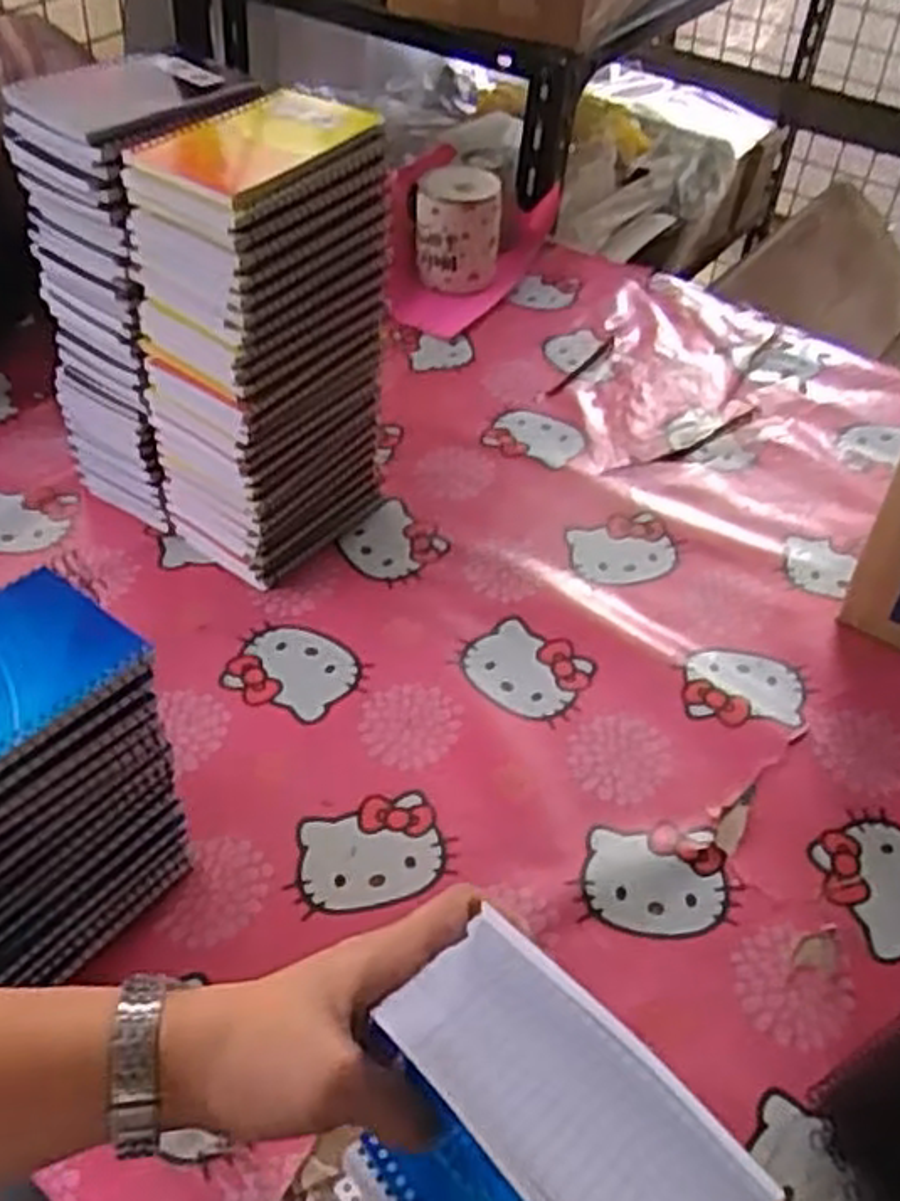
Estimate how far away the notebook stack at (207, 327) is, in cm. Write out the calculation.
Edge pixels: (207, 66), (211, 562)
Real size ≈ 33.0 cm
Apparent size = √((211 - 207)² + (562 - 66)²) = 496 px
Focal length ≈ 1080 px
Depth = focal length × real size / apparent size = 1080 × 33.0 / 496 = 71.9 cm
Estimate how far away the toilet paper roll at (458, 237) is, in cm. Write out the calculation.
Edge pixels: (458, 162), (458, 296)
Real size ≈ 12.8 cm
Apparent size = 296 - 162 = 134 px
Depth = focal length × real size / apparent size = 1080 × 12.8 / 134 = 103.2 cm
